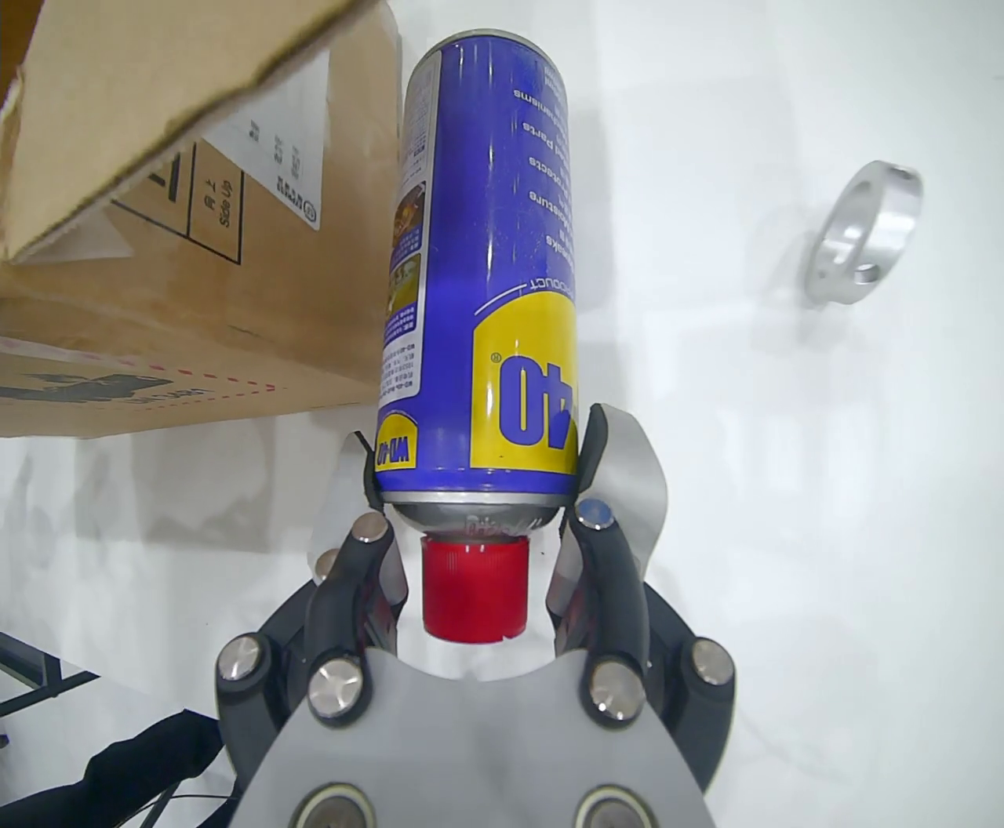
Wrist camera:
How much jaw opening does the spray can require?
54 millimetres.
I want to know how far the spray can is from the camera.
101 millimetres.
